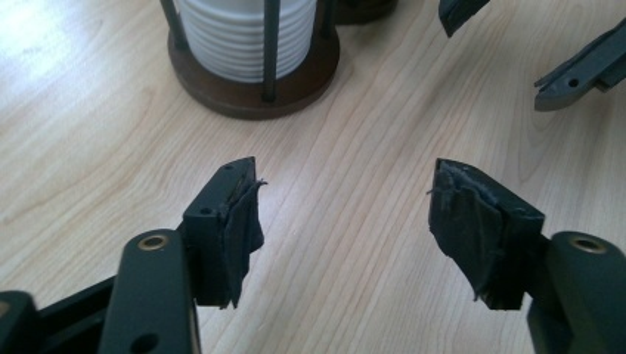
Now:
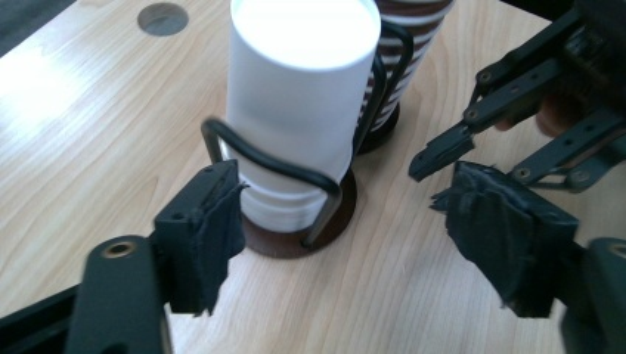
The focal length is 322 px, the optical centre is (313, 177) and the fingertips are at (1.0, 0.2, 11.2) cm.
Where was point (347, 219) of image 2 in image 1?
[324, 81]
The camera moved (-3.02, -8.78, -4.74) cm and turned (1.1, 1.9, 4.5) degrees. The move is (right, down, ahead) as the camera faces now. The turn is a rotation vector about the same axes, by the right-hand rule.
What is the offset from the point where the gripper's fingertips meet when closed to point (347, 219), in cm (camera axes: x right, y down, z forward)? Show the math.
Same point in image 1: (324, 81)
Lens distortion: small
With the camera's turn undone = (324, 81) rotated by (-1.1, -1.9, -4.5) degrees = (306, 88)
Shift in y = 88 - 219 = -131 px
Pixels from centre = 88 - 177 = -89 px
Depth = (focal length * move down - pixels from centre * move ahead) / shift = (322 * (-8.78) - (-89) * (-4.74)) / (-131) = (-2827.16 - 421.86) / (-131) = -3249.02 / (-131) = 24.8 cm
Right of the camera = (x - centre x) * depth / focal length = (347 - 313) * 24.8 / 322 = 2.6 cm
Down from the camera = (y - centre y) * depth / focal length = (219 - 177) * 24.8 / 322 = 3.2 cm
From the fingertips = (right, down, depth) - fingertips = (2.6, 3.2, 24.8) - (1.0, 0.2, 11.2) = (1.6, 3.0, 13.6) cm
Between the fingers? no
